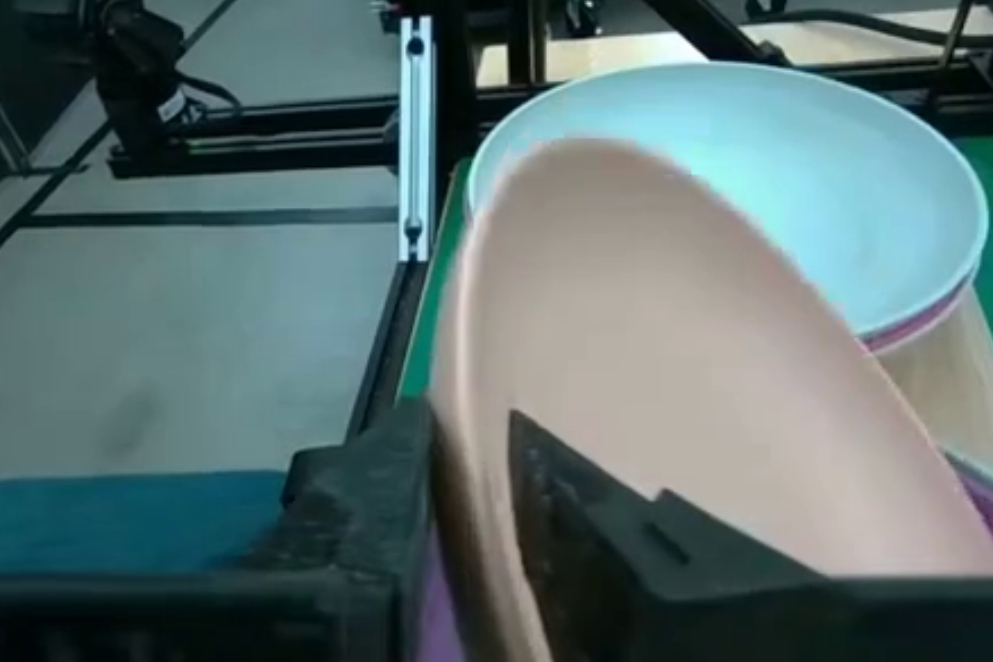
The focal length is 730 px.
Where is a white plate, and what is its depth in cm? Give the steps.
Position in the image: (849, 180)
Edge pixels: (525, 104), (981, 251)
Apparent size = sqrt((981 - 525)^2 + (251 - 104)^2) = 479 px
True size: about 18.1 cm
Depth = focal length * true size / apparent size = 730 * 18.1 / 479 = 27.6 cm
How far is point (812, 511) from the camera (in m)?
0.172
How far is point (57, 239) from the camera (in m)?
2.084
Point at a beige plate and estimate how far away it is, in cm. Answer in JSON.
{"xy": [638, 327], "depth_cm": 16.3}
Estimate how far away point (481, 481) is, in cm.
9.0
